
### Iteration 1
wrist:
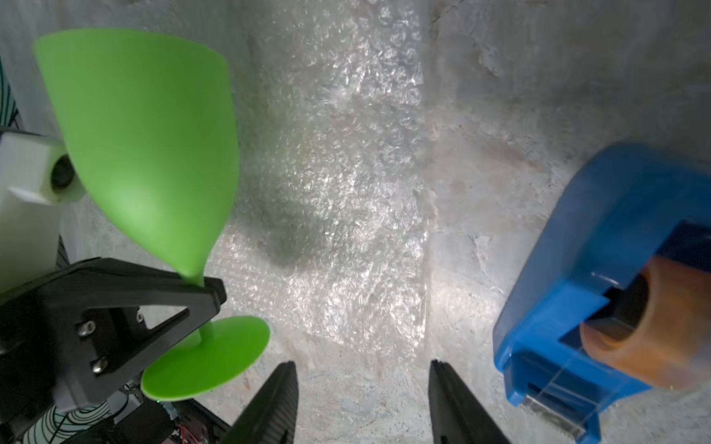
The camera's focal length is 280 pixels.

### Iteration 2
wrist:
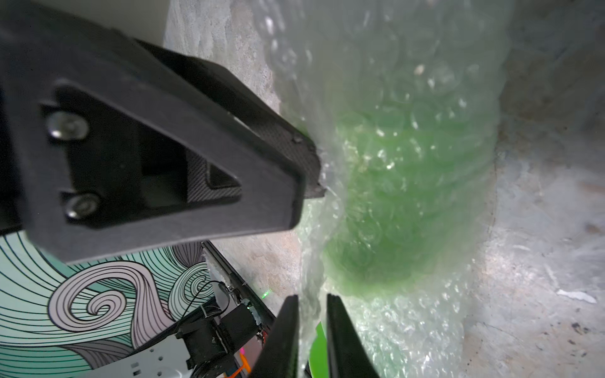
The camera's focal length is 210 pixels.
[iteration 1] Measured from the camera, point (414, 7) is 14.5 centimetres away.
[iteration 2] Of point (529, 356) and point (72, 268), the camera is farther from point (72, 268).
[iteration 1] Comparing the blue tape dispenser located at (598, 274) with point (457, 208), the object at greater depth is point (457, 208).
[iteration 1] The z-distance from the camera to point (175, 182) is 14.0 centimetres.
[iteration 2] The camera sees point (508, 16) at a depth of 8.9 centimetres.
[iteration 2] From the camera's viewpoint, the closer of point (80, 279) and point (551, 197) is point (551, 197).
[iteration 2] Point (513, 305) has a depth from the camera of 11.9 centimetres.
